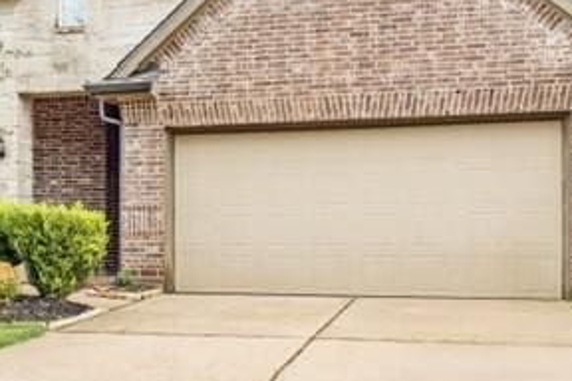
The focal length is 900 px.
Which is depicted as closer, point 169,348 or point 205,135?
point 169,348

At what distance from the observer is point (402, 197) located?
1166 centimetres

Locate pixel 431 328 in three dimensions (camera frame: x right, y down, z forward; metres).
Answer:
(1.37, 1.30, 8.64)

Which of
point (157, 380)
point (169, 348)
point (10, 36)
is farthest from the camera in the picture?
point (10, 36)

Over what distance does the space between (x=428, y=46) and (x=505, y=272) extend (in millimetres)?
2979

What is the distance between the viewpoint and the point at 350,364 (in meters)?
6.83

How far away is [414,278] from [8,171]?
736 centimetres

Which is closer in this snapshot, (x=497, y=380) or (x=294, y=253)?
(x=497, y=380)

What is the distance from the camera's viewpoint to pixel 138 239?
12.1 m

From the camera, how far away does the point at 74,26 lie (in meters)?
15.2

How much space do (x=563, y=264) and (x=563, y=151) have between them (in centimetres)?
138

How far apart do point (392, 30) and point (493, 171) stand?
7.16 feet

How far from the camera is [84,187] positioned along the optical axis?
1544cm

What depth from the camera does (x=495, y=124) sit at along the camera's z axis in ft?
37.6

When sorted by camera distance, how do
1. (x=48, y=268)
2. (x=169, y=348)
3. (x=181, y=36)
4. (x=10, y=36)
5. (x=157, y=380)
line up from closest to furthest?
(x=157, y=380) → (x=169, y=348) → (x=48, y=268) → (x=181, y=36) → (x=10, y=36)

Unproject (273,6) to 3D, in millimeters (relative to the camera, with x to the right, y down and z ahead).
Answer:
(-178, -2434, 11907)

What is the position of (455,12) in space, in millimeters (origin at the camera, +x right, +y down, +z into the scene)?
(2103, -2217, 11371)

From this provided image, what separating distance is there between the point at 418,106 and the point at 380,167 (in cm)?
94

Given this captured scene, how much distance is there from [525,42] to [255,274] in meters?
4.50

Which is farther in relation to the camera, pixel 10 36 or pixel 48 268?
pixel 10 36

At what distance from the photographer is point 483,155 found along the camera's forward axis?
11.5 metres

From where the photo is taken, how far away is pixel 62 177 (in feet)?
50.8

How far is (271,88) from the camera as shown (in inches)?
467
